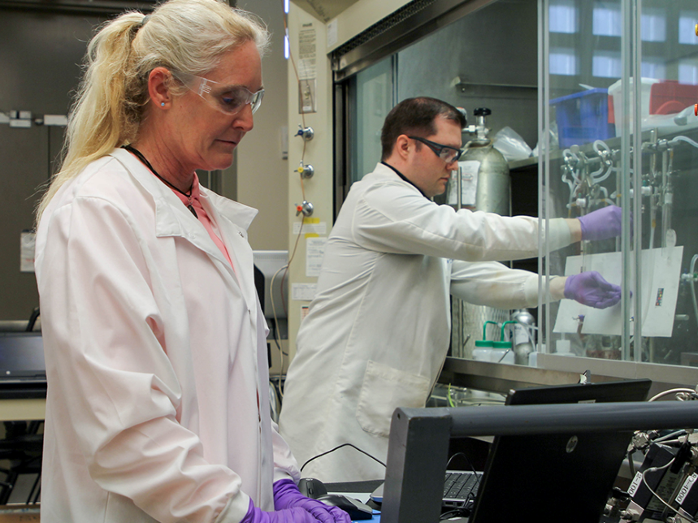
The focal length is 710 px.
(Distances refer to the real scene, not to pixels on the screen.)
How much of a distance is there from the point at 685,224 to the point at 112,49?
1.16m

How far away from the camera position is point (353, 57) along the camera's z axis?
2723 mm

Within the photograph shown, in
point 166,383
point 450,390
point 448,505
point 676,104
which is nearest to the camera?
point 166,383

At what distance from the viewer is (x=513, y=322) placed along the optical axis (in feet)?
7.99

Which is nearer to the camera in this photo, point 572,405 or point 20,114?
point 572,405

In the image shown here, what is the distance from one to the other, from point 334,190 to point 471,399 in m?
0.99

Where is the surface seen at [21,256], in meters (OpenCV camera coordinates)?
(-2.01, -0.03, 4.37)

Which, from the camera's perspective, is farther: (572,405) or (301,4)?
(301,4)

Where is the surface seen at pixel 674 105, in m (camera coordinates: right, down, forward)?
(0.69, -0.33, 1.52)

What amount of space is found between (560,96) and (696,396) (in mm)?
973

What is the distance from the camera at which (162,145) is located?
106 centimetres

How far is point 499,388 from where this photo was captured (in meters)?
2.06

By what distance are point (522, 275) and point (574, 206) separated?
38 centimetres

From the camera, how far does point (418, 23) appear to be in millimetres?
2305

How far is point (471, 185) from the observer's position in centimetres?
251

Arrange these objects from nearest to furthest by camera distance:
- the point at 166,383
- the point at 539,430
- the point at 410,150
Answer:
the point at 539,430 → the point at 166,383 → the point at 410,150

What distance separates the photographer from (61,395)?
901 mm

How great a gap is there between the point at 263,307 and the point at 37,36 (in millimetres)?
2647

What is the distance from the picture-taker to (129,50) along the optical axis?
1.06 metres

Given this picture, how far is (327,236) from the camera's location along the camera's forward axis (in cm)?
285

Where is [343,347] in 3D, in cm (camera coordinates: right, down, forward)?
(-2, 25, 205)

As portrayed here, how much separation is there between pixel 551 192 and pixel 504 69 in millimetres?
1136
